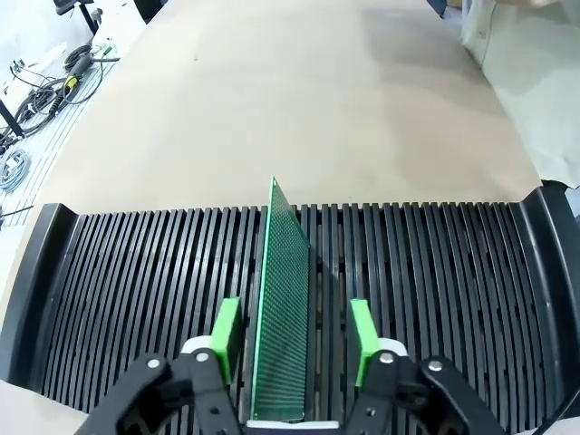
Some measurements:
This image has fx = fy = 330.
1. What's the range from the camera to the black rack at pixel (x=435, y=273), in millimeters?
Its depth is about 213 mm.
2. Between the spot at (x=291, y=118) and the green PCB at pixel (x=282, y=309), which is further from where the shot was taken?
The spot at (x=291, y=118) sits farther back.
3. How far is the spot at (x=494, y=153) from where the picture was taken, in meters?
Somewhere near 0.284 m.
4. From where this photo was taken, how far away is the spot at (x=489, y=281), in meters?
I'd say 0.202 m.
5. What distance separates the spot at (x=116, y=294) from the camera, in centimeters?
Estimated at 23.3 cm.
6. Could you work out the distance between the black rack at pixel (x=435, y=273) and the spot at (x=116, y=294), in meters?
About 0.245 m apart.
